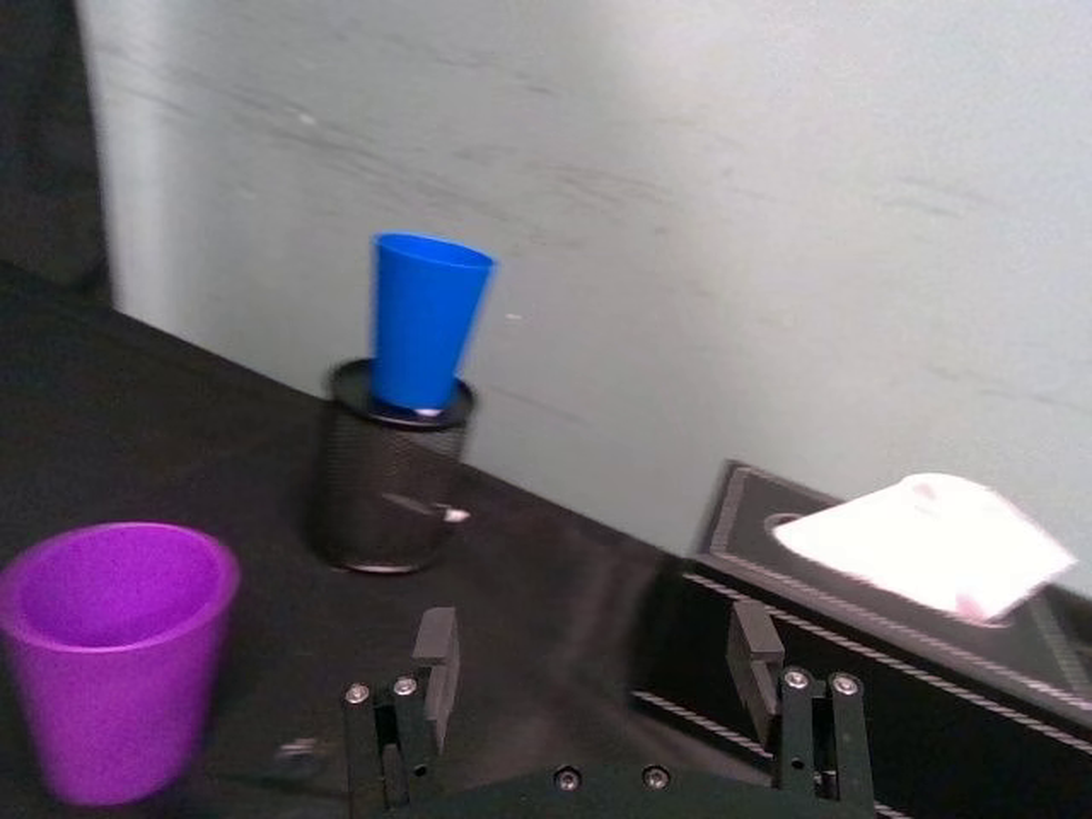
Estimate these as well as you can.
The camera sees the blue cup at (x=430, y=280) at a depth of 32.2 cm.
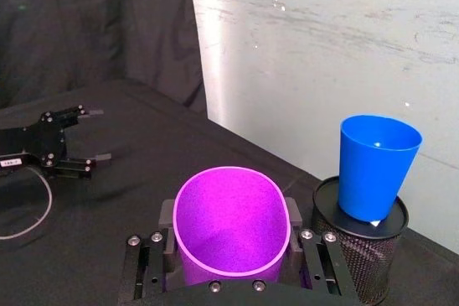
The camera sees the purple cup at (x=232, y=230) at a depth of 17.8 cm.
